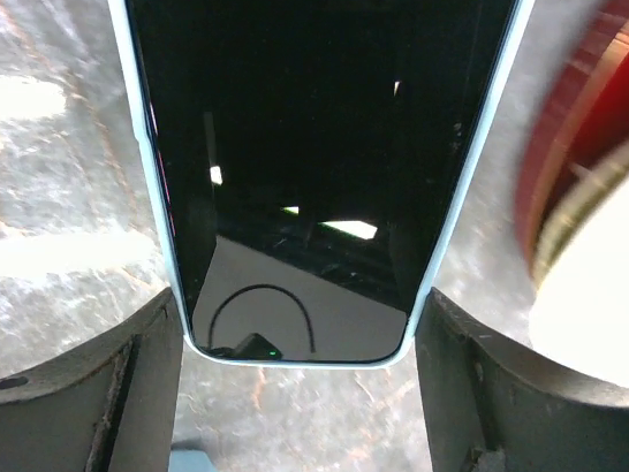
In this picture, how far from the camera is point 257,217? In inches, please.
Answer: 5
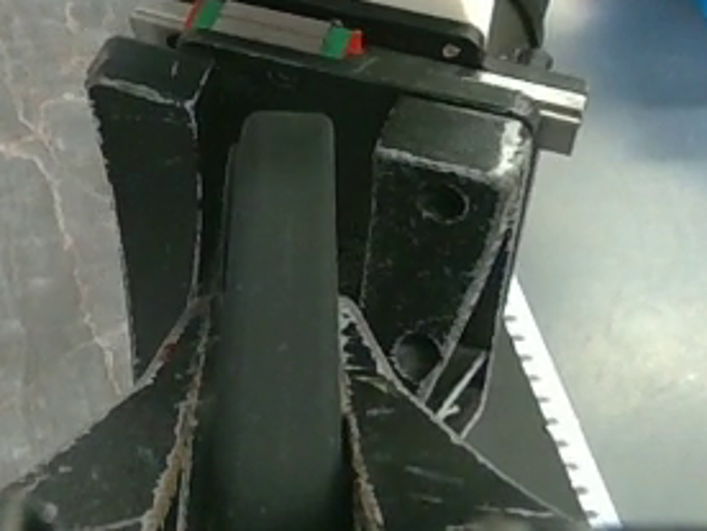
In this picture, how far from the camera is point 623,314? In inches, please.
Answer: 20
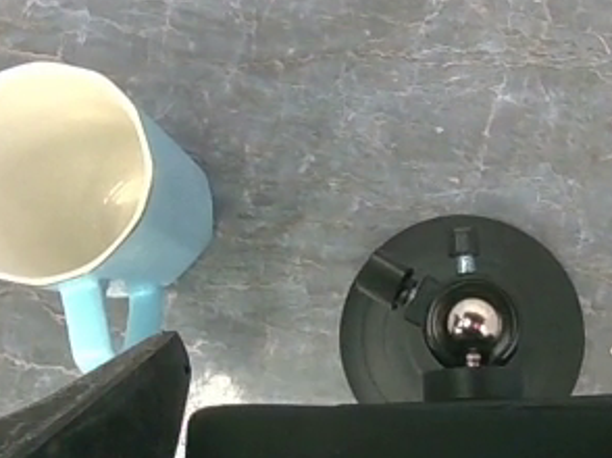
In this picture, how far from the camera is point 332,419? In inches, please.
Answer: 5
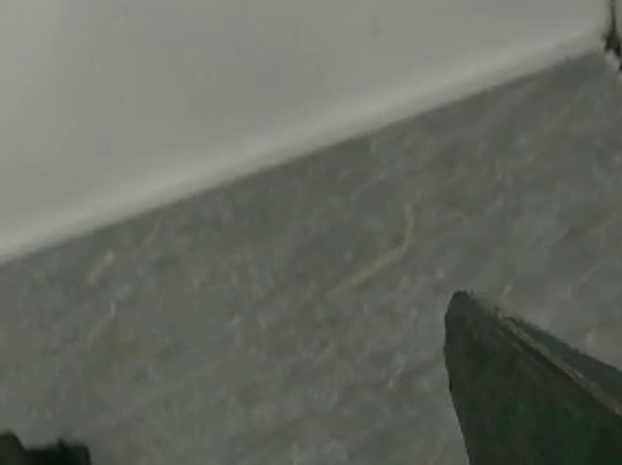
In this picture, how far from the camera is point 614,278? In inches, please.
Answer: 25
